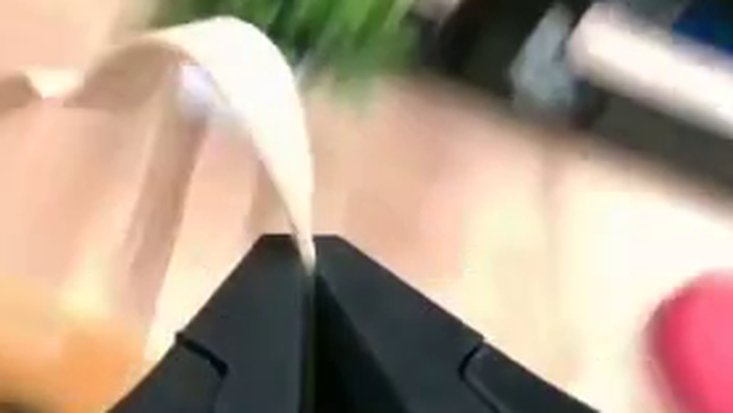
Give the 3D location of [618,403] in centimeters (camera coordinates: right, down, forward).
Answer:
(13.4, 10.6, 51.1)

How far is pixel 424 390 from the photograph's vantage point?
0.070 metres

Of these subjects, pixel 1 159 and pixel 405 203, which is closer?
pixel 1 159

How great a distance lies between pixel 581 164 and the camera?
2.099 ft

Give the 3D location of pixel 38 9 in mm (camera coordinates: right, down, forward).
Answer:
(-203, -121, 493)

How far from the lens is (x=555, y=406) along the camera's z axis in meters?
0.068

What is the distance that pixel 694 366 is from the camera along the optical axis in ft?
1.717

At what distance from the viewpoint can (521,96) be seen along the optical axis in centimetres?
63.4

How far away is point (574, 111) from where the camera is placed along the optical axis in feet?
2.108

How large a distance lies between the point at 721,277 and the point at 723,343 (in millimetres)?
54

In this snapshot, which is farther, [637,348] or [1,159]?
[637,348]

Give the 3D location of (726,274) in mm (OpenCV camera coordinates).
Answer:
(237, 43, 631)

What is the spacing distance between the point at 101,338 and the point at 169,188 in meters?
0.165

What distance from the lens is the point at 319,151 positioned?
1.730 feet

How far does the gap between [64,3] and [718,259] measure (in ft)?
1.554

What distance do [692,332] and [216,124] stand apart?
0.983ft

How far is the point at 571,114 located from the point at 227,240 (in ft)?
0.985

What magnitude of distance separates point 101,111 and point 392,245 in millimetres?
185

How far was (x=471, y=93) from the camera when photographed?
2.069ft

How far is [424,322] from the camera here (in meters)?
0.083
